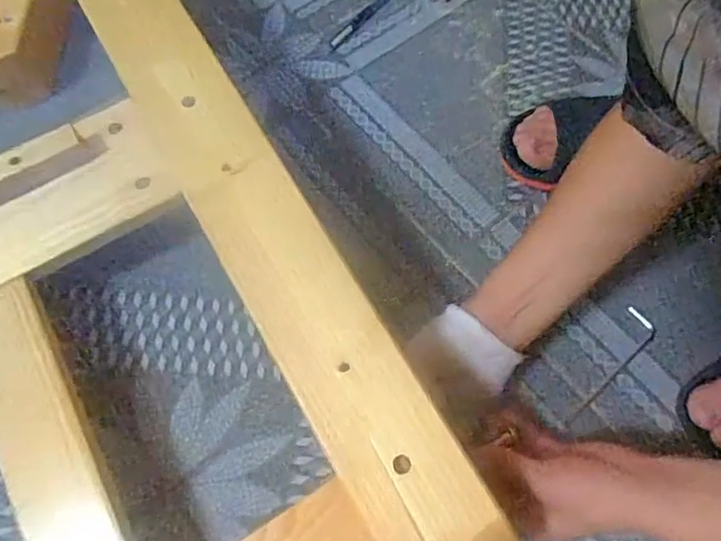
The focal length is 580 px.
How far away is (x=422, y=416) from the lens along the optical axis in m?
0.35

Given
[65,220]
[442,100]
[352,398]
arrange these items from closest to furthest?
1. [352,398]
2. [65,220]
3. [442,100]

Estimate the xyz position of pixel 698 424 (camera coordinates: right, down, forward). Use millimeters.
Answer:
(273, 124, 460)

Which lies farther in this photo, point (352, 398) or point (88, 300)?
point (88, 300)

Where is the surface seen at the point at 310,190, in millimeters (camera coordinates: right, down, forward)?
(-49, -79, 566)

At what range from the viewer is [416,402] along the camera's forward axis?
13.79 inches

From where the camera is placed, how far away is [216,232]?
0.39m

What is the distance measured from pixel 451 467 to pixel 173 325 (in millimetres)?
291

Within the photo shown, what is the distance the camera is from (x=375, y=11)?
2.106 feet

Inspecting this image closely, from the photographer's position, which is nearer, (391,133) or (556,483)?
(556,483)

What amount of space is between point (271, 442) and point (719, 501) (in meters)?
0.32

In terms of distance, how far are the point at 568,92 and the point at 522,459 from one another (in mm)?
390

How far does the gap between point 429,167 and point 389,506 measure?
1.106ft

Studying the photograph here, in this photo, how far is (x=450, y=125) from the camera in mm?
587

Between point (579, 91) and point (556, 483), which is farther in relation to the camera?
point (579, 91)

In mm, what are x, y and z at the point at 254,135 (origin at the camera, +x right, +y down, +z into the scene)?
(-75, -96, 407)

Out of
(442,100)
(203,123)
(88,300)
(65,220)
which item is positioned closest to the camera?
(203,123)

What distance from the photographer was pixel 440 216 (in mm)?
550

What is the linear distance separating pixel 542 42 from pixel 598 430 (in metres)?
0.42

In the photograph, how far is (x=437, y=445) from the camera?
13.48 inches

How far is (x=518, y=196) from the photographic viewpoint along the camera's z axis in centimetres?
55.0

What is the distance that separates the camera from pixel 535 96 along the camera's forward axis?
593 millimetres

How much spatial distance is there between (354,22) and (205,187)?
33.7 cm
